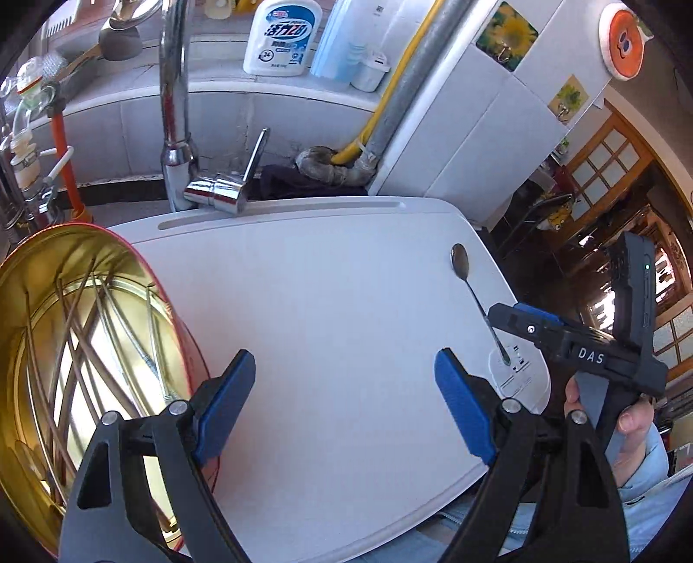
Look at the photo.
The point at x=448, y=331 vs the point at x=398, y=423: how much deeper into the scene is the first?
=> 70 millimetres
The point at x=352, y=144 vs the point at x=459, y=310: how much deeper into the scene is the first?
=> 53 millimetres
How far away from the viewer does the point at x=432, y=361 sit?
=> 258 millimetres
does the point at x=294, y=284 exceed 500 millimetres in distance from the camera
Yes or no?
=> no
